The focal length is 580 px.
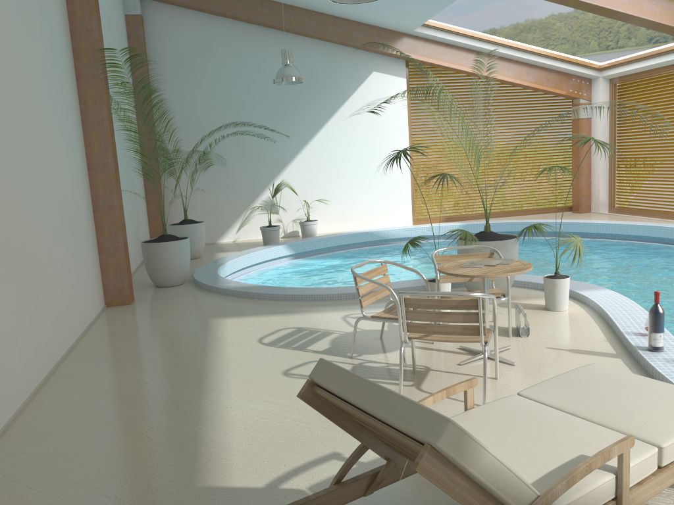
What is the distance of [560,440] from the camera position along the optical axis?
2275 mm

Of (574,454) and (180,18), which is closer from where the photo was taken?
(574,454)

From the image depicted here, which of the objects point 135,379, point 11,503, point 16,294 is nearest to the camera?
point 11,503

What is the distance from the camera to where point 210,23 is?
38.9 ft

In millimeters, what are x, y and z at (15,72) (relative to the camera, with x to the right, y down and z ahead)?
(-2553, -1429, 4634)

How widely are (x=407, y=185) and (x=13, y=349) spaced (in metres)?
10.1

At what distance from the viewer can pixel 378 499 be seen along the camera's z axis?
8.97 feet

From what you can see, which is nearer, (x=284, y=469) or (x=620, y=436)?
(x=620, y=436)

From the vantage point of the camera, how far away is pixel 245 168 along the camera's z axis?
12386 mm

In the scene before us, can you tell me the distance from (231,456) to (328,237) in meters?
8.66

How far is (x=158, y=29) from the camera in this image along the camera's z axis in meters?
11.7

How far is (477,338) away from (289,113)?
31.0 ft

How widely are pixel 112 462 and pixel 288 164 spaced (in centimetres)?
980

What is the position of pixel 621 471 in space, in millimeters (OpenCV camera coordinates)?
(990, 761, 2030)

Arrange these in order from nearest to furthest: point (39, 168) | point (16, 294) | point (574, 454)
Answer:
point (574, 454) < point (16, 294) < point (39, 168)

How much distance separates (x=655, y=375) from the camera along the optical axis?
12.8 ft

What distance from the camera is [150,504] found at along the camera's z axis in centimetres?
281

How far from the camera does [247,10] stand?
1165 cm

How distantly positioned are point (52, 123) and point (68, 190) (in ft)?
2.25

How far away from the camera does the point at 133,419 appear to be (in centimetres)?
381

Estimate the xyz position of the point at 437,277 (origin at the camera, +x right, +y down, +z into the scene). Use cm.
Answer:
(85, 21, 496)

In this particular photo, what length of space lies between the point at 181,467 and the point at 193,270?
21.0ft
